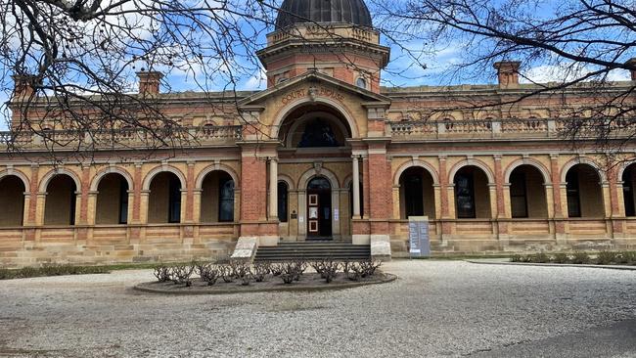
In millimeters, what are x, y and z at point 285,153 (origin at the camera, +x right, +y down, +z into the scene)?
(-1885, -1491, 28188)

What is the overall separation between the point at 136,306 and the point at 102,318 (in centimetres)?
133

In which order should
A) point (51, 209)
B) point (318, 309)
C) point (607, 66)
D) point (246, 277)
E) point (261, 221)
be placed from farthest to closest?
point (51, 209), point (261, 221), point (246, 277), point (318, 309), point (607, 66)

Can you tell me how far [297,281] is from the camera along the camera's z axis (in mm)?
13523

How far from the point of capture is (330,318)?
856cm

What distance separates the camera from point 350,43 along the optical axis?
19.3 ft

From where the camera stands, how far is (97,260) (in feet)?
85.1

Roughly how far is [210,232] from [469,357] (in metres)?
21.3

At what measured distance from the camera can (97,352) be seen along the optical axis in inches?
255

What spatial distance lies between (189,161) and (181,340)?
2036 centimetres

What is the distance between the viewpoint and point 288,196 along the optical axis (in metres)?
28.2

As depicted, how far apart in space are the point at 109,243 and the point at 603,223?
2606 cm

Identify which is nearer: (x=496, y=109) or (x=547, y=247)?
(x=547, y=247)

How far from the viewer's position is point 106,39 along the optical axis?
6.47 meters

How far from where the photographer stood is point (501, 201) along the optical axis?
25859 mm

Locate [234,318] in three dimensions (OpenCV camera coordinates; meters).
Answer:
(-1.50, 2.50, 8.80)

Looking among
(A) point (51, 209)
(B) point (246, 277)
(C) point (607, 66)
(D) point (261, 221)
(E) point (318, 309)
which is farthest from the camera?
(A) point (51, 209)

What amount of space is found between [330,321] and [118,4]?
18.9ft

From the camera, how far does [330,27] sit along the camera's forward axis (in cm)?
625

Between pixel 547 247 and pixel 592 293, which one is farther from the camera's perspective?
pixel 547 247

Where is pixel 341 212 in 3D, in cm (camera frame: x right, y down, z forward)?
(136, 192, 2783)

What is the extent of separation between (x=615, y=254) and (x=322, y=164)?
15.0 m

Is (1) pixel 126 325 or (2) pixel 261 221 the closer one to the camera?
(1) pixel 126 325
